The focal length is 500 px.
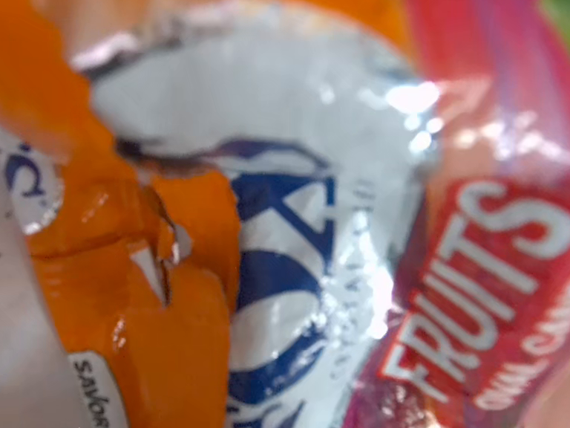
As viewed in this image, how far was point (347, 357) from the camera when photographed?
8.4cm

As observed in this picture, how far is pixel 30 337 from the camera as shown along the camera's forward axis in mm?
76

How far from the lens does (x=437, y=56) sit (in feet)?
0.187

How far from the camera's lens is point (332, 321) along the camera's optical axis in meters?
0.079

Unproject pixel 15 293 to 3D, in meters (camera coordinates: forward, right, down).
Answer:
(0.073, -0.042, 0.012)

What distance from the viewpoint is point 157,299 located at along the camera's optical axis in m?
0.073

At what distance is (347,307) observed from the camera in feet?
0.261

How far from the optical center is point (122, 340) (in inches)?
3.09

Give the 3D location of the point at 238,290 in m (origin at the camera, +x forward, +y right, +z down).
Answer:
(0.071, -0.007, 0.010)

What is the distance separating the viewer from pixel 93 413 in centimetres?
8.2

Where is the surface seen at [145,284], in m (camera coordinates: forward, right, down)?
(0.073, -0.021, 0.010)

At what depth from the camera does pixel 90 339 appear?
0.078 metres
